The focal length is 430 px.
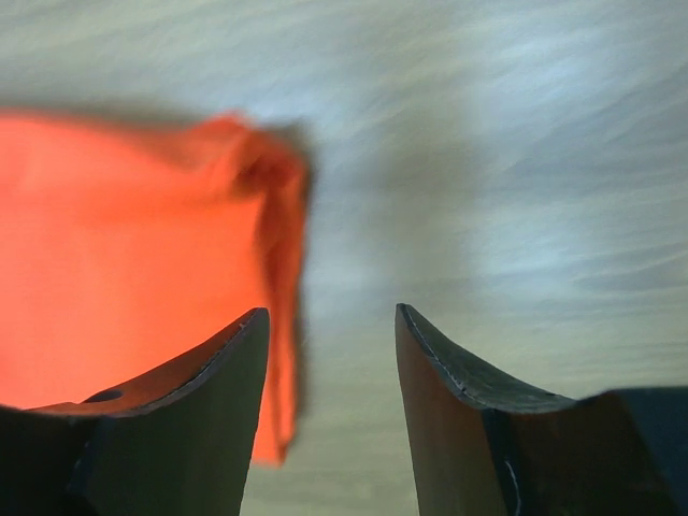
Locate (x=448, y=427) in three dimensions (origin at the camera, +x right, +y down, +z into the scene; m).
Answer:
(0.018, 0.030, 0.075)

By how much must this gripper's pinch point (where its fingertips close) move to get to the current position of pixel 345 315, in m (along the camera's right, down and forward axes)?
(0.005, 0.010, 0.083)

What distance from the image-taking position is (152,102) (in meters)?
0.209

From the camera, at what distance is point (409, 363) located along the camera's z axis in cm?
12.2

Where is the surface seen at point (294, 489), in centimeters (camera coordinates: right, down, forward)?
(-3.6, 15.8, 29.2)

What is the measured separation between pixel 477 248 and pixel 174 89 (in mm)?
166

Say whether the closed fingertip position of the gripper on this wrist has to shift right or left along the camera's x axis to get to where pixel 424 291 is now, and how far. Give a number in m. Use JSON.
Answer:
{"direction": "right", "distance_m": 0.045}

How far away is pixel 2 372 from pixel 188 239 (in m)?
0.169

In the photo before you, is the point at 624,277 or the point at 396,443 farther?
the point at 396,443

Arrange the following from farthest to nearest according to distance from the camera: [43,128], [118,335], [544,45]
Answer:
[118,335], [43,128], [544,45]

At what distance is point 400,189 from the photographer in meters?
0.201

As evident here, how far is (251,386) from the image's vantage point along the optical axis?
0.395 ft

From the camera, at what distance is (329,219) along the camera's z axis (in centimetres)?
21.4

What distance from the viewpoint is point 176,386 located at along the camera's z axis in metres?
0.080

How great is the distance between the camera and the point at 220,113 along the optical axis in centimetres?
20.4

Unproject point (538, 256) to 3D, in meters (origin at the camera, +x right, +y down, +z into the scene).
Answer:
(0.091, -0.002, 0.200)

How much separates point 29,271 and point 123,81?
0.123 metres

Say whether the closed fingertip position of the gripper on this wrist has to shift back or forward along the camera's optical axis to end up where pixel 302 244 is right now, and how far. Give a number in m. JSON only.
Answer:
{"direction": "forward", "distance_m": 0.072}

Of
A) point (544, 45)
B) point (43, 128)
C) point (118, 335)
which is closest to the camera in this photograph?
point (544, 45)

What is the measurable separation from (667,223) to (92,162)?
0.852ft

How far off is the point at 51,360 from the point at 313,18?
0.243 meters

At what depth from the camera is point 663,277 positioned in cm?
19.3

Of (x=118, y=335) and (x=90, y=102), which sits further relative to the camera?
(x=118, y=335)

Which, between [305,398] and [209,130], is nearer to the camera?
[209,130]

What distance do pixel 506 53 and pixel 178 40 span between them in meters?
0.146

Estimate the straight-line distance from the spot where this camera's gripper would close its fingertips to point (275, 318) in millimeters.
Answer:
79

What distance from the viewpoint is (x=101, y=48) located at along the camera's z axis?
0.204m
